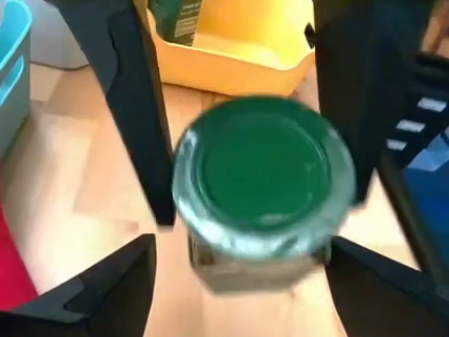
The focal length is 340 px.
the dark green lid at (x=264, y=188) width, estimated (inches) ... 1.6
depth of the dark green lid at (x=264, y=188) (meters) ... 0.079
